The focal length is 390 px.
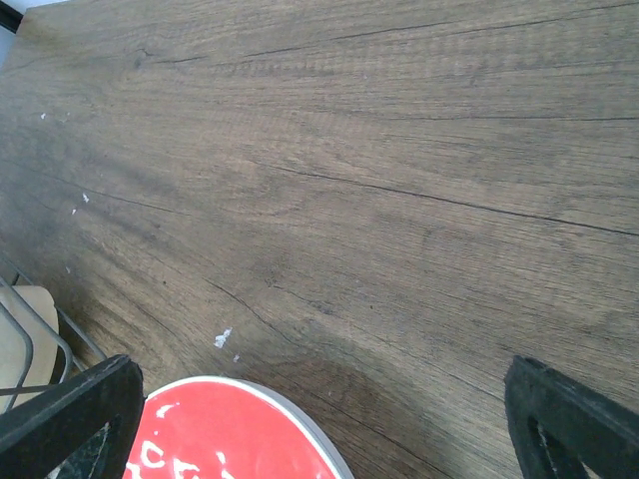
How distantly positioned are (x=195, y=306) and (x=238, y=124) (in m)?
0.137

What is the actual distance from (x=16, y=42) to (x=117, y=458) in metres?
0.739

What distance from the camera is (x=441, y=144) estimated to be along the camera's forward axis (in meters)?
0.206

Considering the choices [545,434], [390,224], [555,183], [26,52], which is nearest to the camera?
[545,434]

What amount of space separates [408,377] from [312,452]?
0.056 m

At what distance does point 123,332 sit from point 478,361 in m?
0.256

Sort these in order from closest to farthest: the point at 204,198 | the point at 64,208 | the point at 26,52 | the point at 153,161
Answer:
the point at 204,198 → the point at 153,161 → the point at 64,208 → the point at 26,52

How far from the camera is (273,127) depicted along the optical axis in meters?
0.271

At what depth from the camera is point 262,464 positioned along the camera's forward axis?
0.182m

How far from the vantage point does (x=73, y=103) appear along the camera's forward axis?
1.446 ft

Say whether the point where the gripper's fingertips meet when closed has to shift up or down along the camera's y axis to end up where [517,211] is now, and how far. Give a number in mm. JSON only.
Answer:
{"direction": "up", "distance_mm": 48}

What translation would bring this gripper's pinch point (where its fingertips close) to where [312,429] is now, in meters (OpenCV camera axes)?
(-0.004, 0.046, 0.070)

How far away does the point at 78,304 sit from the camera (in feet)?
1.114

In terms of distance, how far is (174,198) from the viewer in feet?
1.007

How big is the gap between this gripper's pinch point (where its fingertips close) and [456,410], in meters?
0.106

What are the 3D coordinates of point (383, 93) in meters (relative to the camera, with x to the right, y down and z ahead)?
(0.040, -0.087, 0.232)

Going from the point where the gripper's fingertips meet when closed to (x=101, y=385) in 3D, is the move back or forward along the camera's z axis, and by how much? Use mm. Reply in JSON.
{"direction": "back", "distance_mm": 18}

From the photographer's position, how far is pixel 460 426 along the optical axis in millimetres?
170

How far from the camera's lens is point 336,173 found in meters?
0.235

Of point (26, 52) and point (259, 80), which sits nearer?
point (259, 80)

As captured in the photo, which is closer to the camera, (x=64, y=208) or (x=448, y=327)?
(x=448, y=327)

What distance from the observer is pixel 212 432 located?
20.0cm

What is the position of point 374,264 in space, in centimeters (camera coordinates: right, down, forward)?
(3.1, 1.4, 20.8)

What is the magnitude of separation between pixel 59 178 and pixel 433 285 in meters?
0.411

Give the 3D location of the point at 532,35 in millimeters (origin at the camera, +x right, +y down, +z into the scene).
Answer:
(109, -103, 195)

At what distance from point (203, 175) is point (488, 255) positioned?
8.30 inches

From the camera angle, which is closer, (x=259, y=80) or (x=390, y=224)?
(x=390, y=224)
